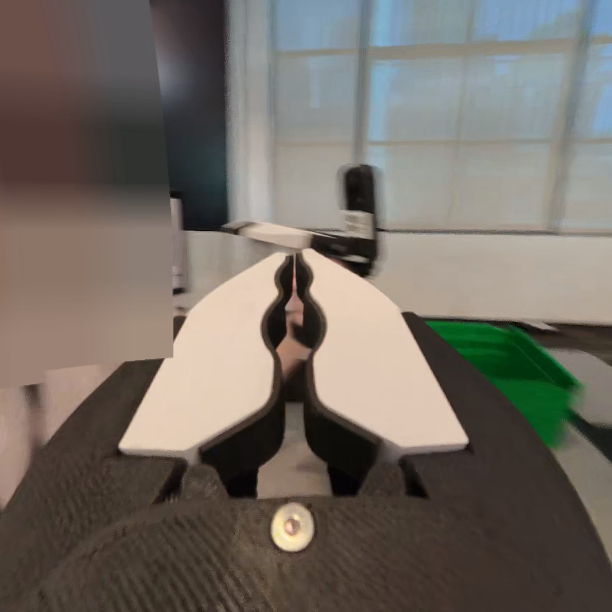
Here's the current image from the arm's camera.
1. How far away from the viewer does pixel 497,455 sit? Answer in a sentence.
From the lens, pixel 497,455 is about 6.6 cm away.
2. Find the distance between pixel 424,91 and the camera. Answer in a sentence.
The depth of pixel 424,91 is 263.8 cm.
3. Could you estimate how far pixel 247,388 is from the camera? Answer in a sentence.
The distance from the camera to pixel 247,388 is 7.7 cm.
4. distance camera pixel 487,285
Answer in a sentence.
Seen from the camera, pixel 487,285 lies at a depth of 295.1 cm.
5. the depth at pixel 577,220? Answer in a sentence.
The camera sees pixel 577,220 at a depth of 281.5 cm.
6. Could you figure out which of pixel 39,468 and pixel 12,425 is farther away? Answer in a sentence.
Between pixel 12,425 and pixel 39,468, the one that lies farther from the camera is pixel 12,425.
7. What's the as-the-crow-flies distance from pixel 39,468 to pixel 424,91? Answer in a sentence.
The Euclidean distance from pixel 39,468 to pixel 424,91 measures 322.0 cm.
